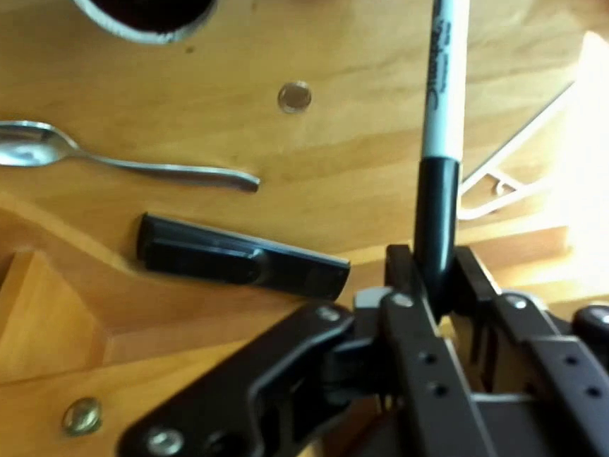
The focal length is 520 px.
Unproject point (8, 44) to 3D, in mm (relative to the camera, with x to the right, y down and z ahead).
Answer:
(-191, -119, 345)

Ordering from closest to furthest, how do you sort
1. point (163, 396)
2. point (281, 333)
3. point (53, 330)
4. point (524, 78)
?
point (281, 333) → point (163, 396) → point (524, 78) → point (53, 330)

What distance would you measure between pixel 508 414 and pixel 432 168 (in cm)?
8.0

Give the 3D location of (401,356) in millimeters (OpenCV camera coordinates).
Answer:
(18, 24, 98)

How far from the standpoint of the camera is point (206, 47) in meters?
0.35

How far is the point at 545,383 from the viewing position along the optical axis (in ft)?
0.29

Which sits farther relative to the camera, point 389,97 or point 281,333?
point 389,97

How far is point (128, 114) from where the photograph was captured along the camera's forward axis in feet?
1.27

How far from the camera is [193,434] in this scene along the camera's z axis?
86 millimetres

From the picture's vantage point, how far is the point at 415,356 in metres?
0.10

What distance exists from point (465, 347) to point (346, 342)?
4.2 centimetres

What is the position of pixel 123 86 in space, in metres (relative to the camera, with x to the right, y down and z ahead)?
(-0.127, -0.100, 0.371)

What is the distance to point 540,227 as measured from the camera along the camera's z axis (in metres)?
0.51

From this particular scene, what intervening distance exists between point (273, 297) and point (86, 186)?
0.20m

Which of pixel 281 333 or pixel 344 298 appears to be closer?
pixel 281 333

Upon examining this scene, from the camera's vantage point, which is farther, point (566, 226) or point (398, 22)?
point (566, 226)

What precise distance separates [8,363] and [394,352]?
0.38 metres

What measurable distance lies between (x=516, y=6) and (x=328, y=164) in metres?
0.18

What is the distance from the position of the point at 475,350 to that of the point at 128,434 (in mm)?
88

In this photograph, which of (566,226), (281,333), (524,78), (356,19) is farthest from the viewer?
(566,226)

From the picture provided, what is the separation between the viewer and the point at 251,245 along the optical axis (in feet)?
1.55

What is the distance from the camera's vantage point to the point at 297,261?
48.6cm

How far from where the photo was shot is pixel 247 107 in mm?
391
